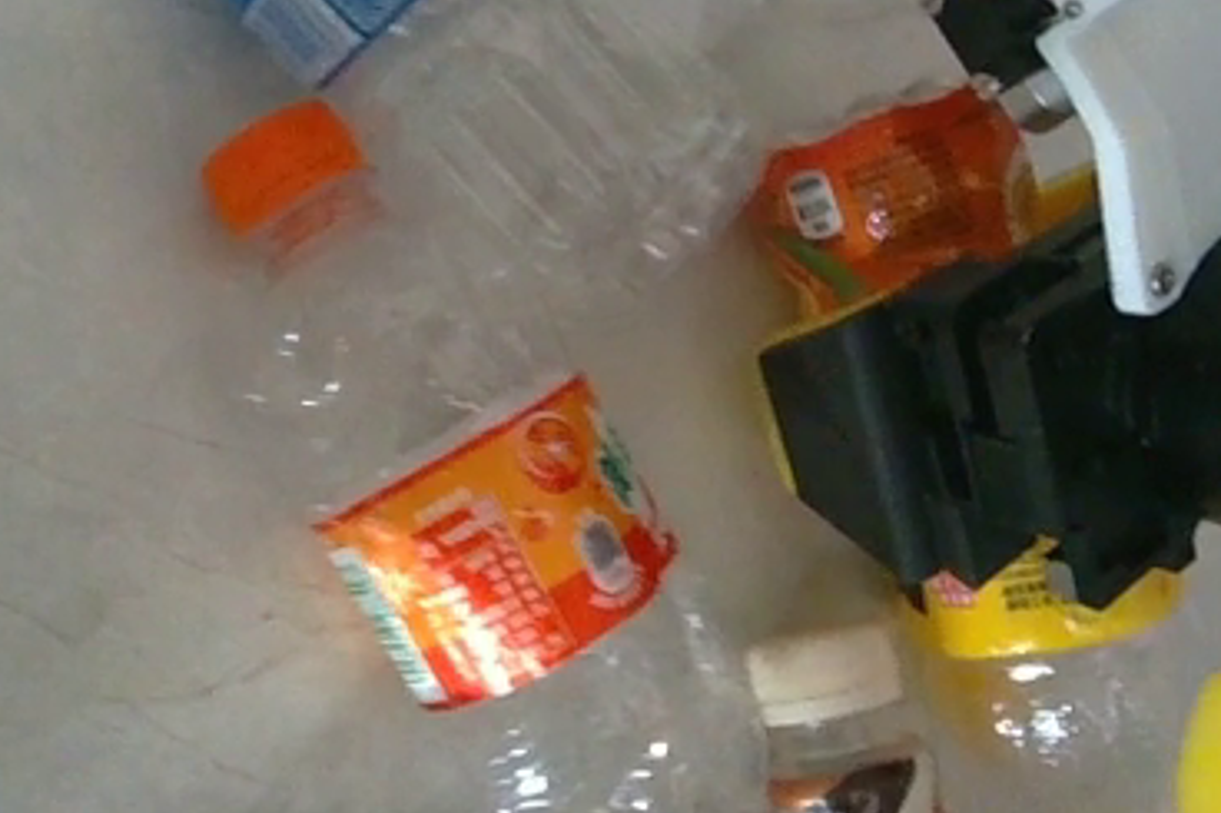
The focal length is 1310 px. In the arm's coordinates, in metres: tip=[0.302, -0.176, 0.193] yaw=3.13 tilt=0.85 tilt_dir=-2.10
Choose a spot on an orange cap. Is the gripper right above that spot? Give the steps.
Orange cap: at (280, 157)
Spot straight below the gripper: (66, 656)
Offset right in the picture ≈ 0.026 m
Offset up in the picture ≈ 0.090 m
Picture right, in the arm's axes = (cos(yaw), sin(yaw)) = (cos(3.13), sin(3.13)) = (-1.000, 0.012)
Picture up, in the arm's axes = (-sin(yaw), cos(yaw)) = (-0.012, -1.000)
Move = offset right * picture right + offset up * picture up = 0.026 * (-1.000, 0.012) + 0.090 * (-0.012, -1.000) = (-0.027, -0.090) m
New position = tip + move = (0.302, -0.176) + (-0.027, -0.090) = (0.275, -0.266) m
Distance to move = sqrt((-0.027)^2 + (-0.090)^2) = 0.094 m
Lined up (within 0.02 m)? 0.094 >= 0.02, so no
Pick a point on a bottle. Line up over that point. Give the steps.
Bottle: at (456, 466)
Spot straight below the gripper: (66, 656)
Offset right in the picture ≈ 0.054 m
Offset up in the picture ≈ 0.033 m
Picture right, in the arm's axes = (cos(yaw), sin(yaw)) = (cos(3.13), sin(3.13)) = (-1.000, 0.012)
Picture up, in the arm's axes = (-sin(yaw), cos(yaw)) = (-0.012, -1.000)
Move = offset right * picture right + offset up * picture up = 0.054 * (-1.000, 0.012) + 0.033 * (-0.012, -1.000) = (-0.054, -0.032) m
New position = tip + move = (0.302, -0.176) + (-0.054, -0.032) = (0.248, -0.208) m
Distance to move = sqrt((-0.054)^2 + (-0.032)^2) = 0.063 m
Lined up to begin with (within 0.02 m)? 0.063 >= 0.02, so no
